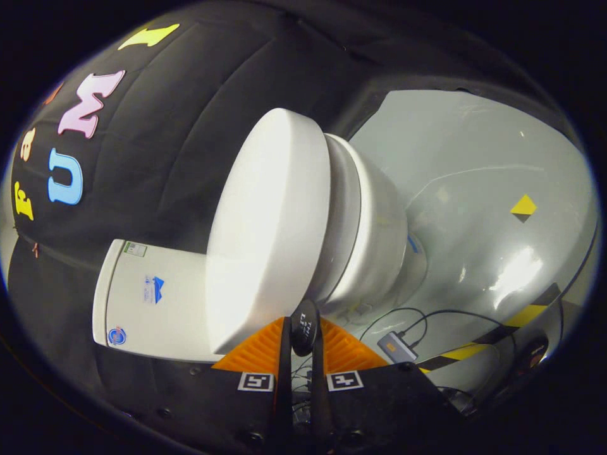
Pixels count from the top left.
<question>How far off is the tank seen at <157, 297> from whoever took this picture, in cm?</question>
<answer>36.4 cm</answer>
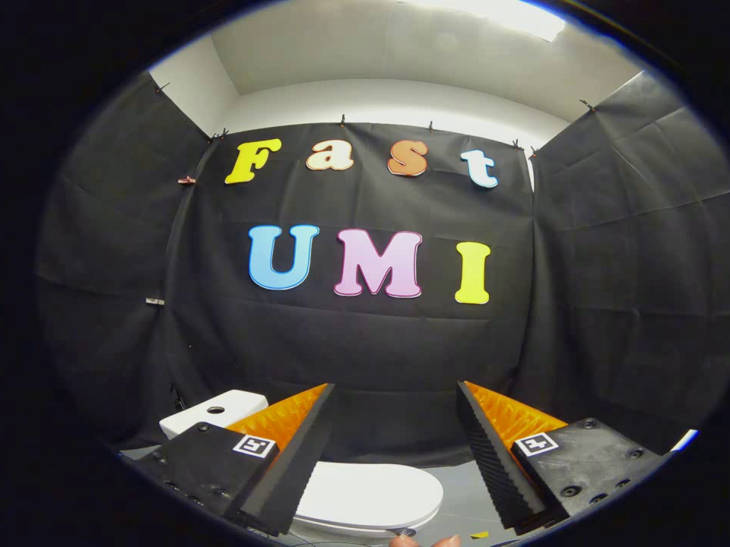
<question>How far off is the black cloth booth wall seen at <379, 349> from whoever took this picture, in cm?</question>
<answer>95.4 cm</answer>
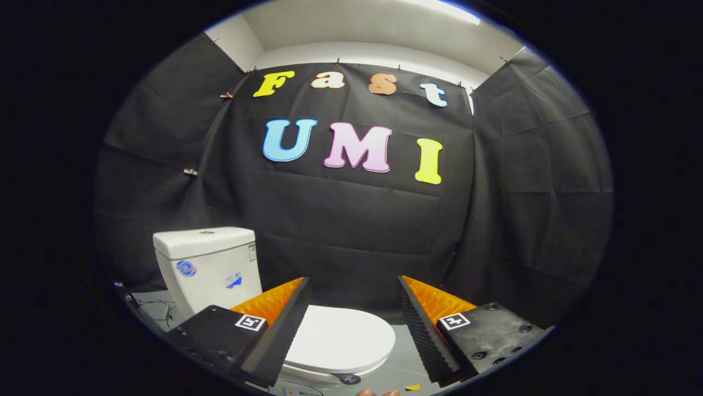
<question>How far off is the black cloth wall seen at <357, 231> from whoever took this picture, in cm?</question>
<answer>93.5 cm</answer>
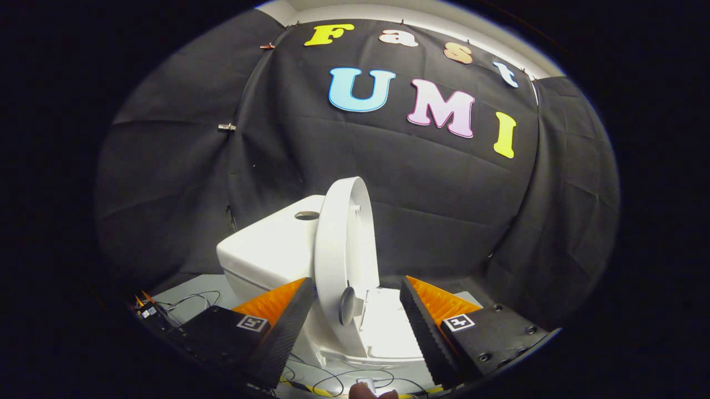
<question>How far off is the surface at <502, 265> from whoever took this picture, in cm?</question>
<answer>84.7 cm</answer>
